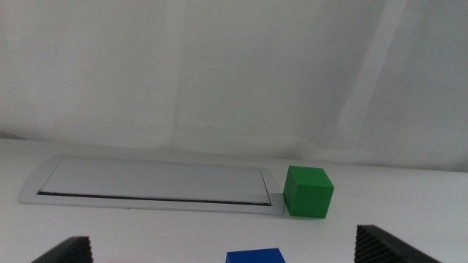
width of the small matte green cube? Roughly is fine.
From the image, the width of the small matte green cube is estimated at 65 mm.
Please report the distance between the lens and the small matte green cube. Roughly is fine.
The range from the camera to the small matte green cube is 426 mm.
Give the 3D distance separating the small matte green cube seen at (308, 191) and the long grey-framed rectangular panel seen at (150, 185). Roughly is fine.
The distance separating the small matte green cube and the long grey-framed rectangular panel is roughly 213 mm.
